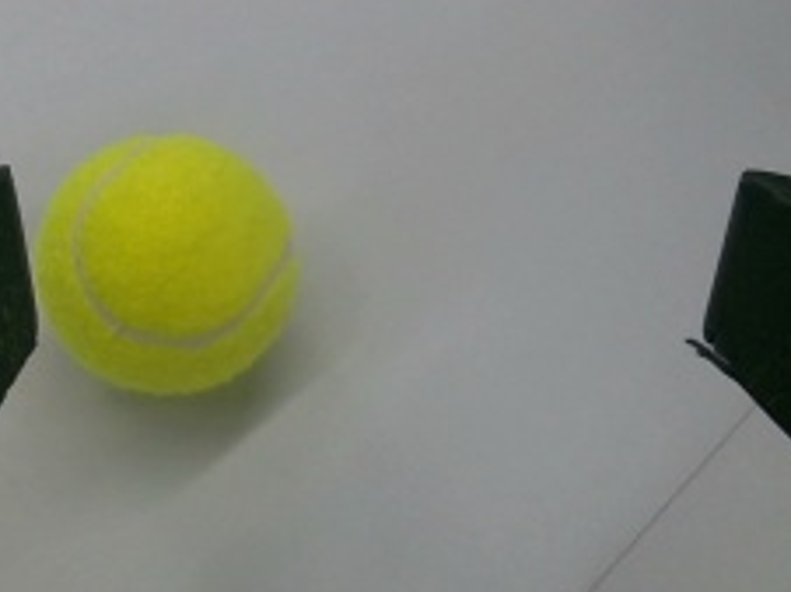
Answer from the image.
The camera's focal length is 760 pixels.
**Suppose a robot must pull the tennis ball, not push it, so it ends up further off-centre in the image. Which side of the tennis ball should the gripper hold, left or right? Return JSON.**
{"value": "left"}

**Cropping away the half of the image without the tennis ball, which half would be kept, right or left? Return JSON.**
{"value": "left"}

